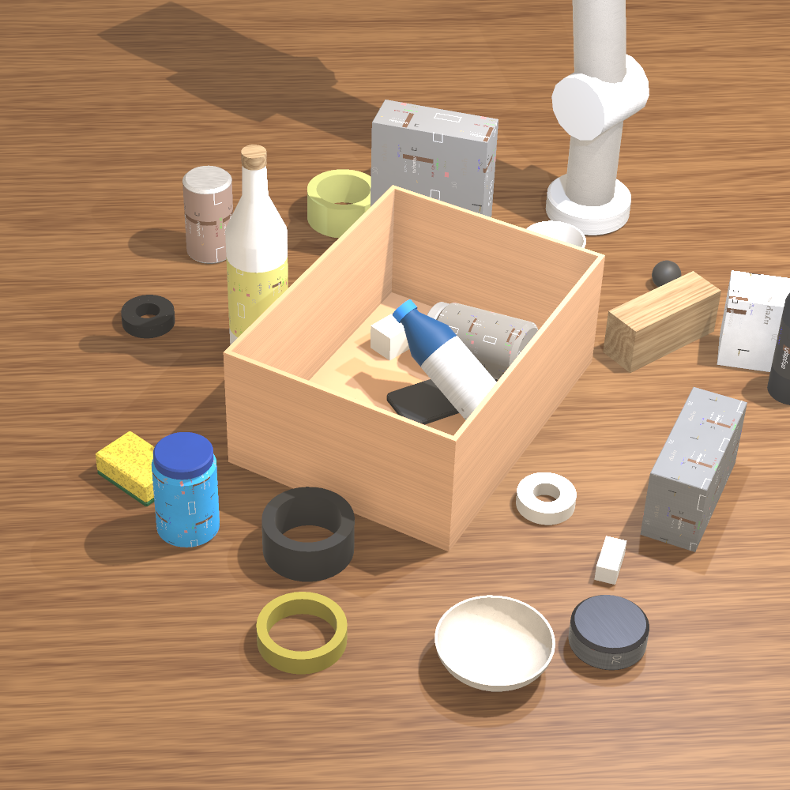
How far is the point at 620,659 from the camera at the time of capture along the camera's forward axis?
191.3 cm

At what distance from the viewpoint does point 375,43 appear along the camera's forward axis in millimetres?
2945

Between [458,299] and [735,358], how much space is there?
368 mm

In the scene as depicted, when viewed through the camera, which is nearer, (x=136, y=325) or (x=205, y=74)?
(x=136, y=325)

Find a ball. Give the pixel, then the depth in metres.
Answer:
(665,272), 2.423 metres

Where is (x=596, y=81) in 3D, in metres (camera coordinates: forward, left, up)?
(2.406, -0.270, 0.420)

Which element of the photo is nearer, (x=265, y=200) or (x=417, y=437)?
(x=417, y=437)

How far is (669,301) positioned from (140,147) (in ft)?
2.82

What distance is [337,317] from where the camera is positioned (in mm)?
2293

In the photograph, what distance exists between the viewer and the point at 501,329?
2.22 meters

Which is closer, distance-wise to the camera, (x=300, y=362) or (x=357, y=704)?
(x=357, y=704)

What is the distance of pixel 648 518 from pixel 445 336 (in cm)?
33.5

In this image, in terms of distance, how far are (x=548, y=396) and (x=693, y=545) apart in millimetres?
271

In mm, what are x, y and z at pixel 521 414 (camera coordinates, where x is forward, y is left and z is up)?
(2128, -149, -23)

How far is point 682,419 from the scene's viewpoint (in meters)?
2.09

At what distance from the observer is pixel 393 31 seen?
297.7 cm

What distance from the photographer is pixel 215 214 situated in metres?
2.41

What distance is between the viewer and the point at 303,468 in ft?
6.89
